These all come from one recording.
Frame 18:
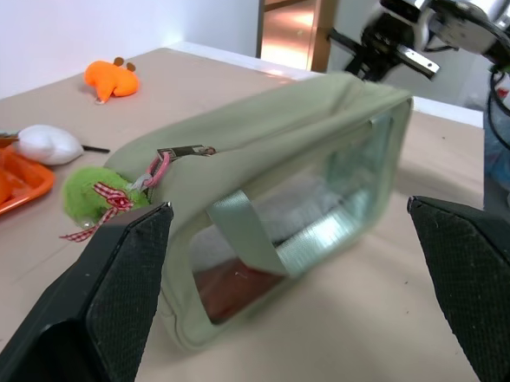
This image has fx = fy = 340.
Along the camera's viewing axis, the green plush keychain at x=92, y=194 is 209 mm out.
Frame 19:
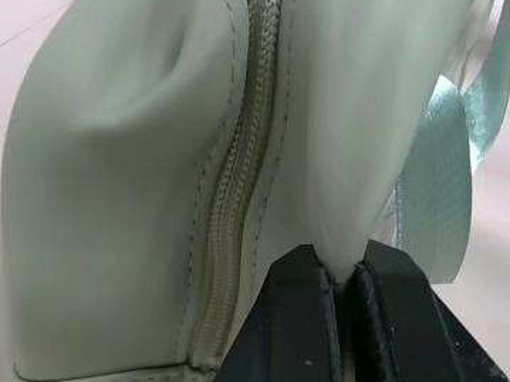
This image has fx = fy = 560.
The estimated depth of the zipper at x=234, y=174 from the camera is 104 mm.
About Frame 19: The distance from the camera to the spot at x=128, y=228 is 109 mm.
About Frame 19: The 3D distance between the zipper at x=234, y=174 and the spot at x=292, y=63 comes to 23 mm.
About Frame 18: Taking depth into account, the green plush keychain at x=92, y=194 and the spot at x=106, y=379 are 166 mm apart.
